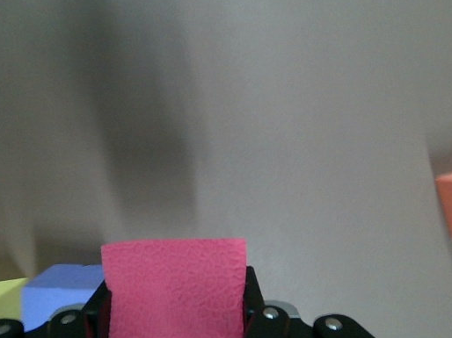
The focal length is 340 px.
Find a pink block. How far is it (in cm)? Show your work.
Location: (178, 288)
Edge pixels: (112, 303), (242, 303)
Size in the image = 242 - 112 = 130 px
Actual size: about 5.1 cm
Depth = focal length * actual size / size in the image = 340 * 5.1 / 130 = 13.3 cm
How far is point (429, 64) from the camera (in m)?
0.322
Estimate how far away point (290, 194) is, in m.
0.318
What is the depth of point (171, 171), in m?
0.316
